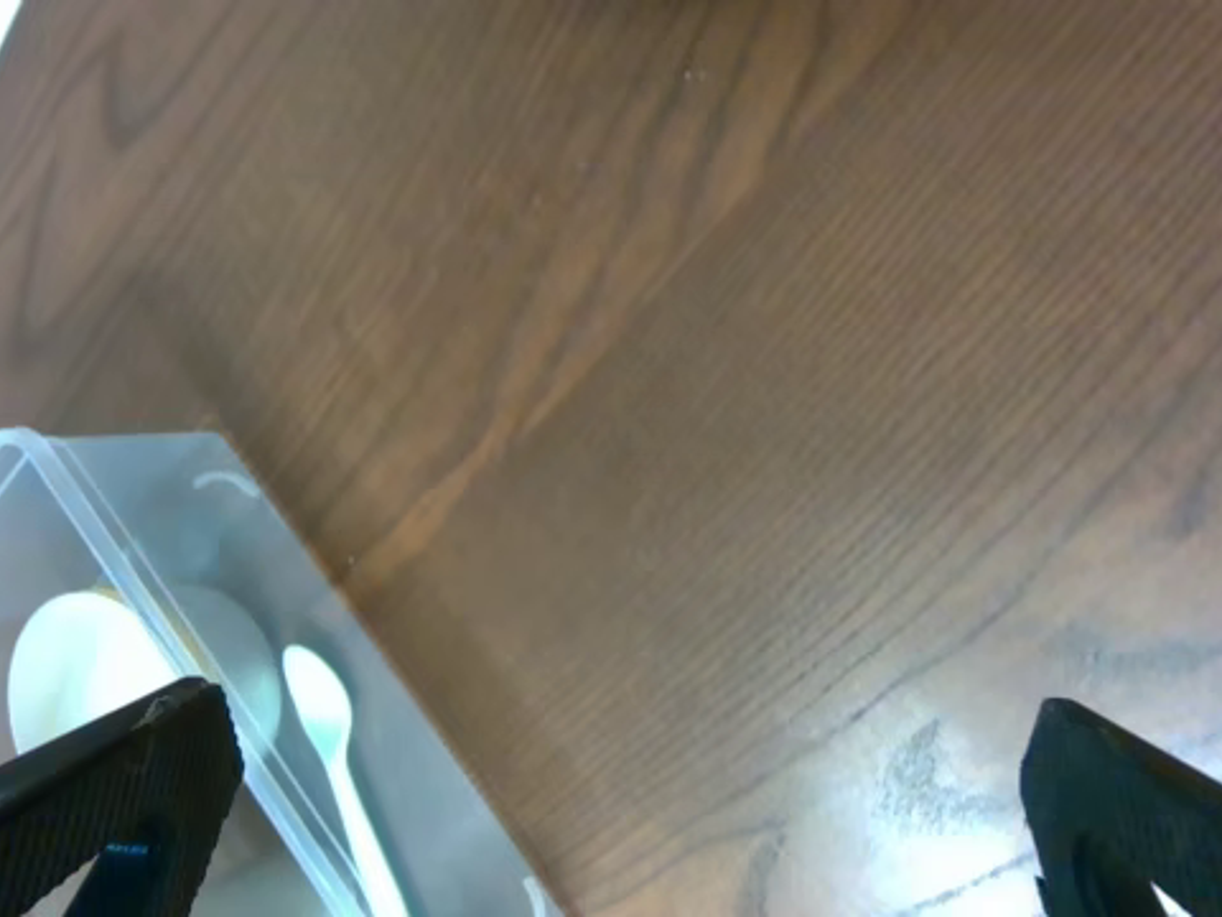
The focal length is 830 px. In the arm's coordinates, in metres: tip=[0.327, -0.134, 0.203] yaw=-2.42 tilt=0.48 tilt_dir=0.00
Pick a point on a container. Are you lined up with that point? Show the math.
Container: at (34, 533)
Where the gripper would land: (840, 487)
Offset right in the image ≈ -0.337 m
Offset up in the image ≈ -0.034 m
Image right, in the arm's axes = (cos(yaw), sin(yaw)) = (cos(-2.42), sin(-2.42)) = (-0.751, -0.661)
Image up, in the arm's axes = (-sin(yaw), cos(yaw)) = (0.661, -0.751)
Move = offset right * image right + offset up * image up = -0.337 * (-0.751, -0.661) + (-0.034) * (0.661, -0.751) = (0.231, 0.248) m
New position = tip + move = (0.327, -0.134) + (0.231, 0.248) = (0.558, 0.114) m
Distance to move = sqrt(0.231^2 + 0.248^2) = 0.339 m
Lined up (within 0.02 m)? 0.339 >= 0.02, so no
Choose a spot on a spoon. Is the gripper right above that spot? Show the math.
Spoon: at (316, 689)
Where the gripper would land: (840, 487)
Offset right in the image ≈ -0.235 m
Offset up in the image ≈ -0.111 m
Image right, in the arm's axes = (cos(yaw), sin(yaw)) = (cos(-2.42), sin(-2.42)) = (-0.751, -0.661)
Image up, in the arm's axes = (-sin(yaw), cos(yaw)) = (0.661, -0.751)
Move = offset right * image right + offset up * image up = -0.235 * (-0.751, -0.661) + (-0.111) * (0.661, -0.751) = (0.103, 0.239) m
New position = tip + move = (0.327, -0.134) + (0.103, 0.239) = (0.430, 0.105) m
Distance to move = sqrt(0.103^2 + 0.239^2) = 0.260 m
Lined up (within 0.02 m)? 0.260 >= 0.02, so no
